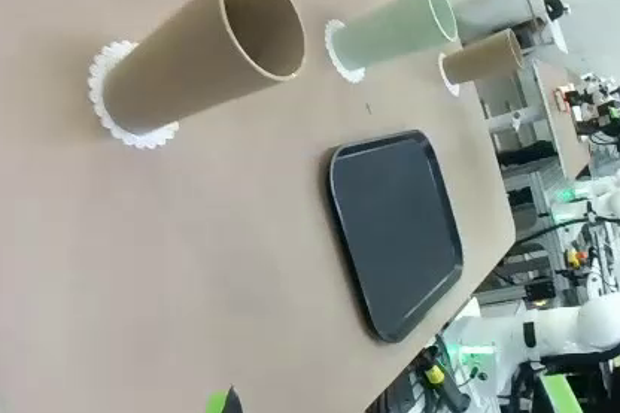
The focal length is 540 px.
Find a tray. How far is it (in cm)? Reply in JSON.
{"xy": [388, 187], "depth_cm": 77.4}
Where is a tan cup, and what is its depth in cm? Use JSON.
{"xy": [234, 42], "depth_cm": 31.5}
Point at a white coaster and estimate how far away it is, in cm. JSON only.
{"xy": [112, 52], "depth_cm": 41.5}
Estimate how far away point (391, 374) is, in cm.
67.9
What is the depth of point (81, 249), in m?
0.359
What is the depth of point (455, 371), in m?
1.105
